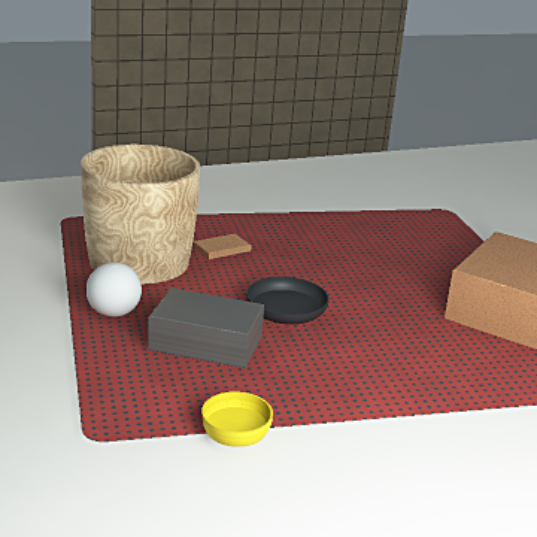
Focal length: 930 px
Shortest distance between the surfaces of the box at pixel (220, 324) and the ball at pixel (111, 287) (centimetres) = 3 cm
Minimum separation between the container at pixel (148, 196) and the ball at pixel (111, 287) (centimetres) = 4 cm
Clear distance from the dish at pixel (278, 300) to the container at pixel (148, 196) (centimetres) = 8 cm
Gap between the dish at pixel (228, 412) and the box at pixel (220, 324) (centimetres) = 6 cm
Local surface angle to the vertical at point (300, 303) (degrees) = 90°
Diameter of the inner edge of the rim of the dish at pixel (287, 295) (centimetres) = 8 cm
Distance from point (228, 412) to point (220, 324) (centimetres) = 9 cm
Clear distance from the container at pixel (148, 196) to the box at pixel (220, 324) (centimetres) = 7 cm
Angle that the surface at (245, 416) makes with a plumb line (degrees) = 89°
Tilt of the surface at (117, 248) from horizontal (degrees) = 85°
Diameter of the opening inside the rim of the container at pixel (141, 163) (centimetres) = 11 cm
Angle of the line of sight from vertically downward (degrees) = 64°
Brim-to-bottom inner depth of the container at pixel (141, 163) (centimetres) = 10 cm
